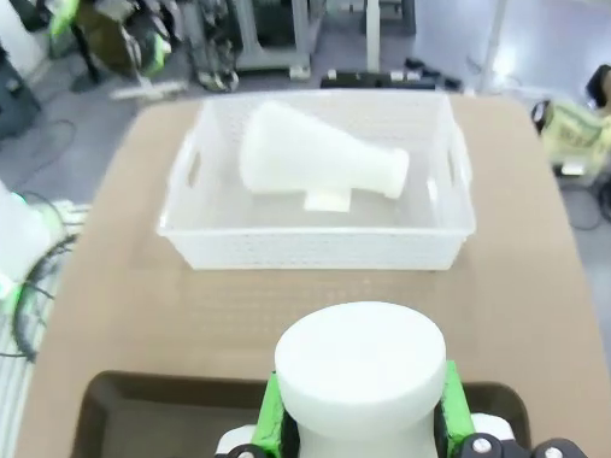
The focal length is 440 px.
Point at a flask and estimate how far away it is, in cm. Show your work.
Location: (318, 164)
Opposite edges: (242, 140), (402, 191)
Apparent span = √((402 − 242)² + (191 − 140)²) = 168 px
Physical span ≈ 17.1 cm
Depth = focal length × physical span / apparent span = 440 × 17.1 / 168 = 44.8 cm
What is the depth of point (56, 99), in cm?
222.6
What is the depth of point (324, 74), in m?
2.005
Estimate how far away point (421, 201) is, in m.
0.469
